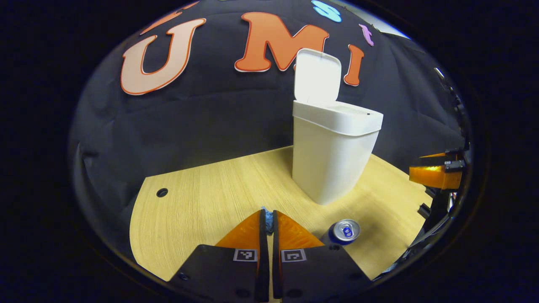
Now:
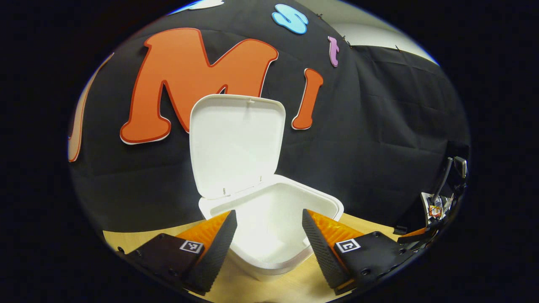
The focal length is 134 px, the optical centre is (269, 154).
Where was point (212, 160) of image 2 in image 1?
[303, 81]
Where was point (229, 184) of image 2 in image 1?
[310, 99]
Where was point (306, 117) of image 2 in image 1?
[354, 77]
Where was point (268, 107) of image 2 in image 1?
[332, 60]
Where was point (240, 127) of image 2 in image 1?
[318, 67]
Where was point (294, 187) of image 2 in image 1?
[350, 108]
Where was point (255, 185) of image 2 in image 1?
[325, 105]
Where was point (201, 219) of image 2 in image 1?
[269, 148]
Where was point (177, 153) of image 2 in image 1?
[269, 85]
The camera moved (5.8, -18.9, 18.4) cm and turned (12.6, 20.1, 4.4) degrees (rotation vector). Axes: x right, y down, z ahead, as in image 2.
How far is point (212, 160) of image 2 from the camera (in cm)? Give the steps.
In image 1: (303, 81)
Lens distortion: too large to triangulate
Depth: about 23.3 cm
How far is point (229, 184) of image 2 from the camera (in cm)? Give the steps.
In image 1: (310, 99)
Lens distortion: too large to triangulate
Depth: about 27.5 cm
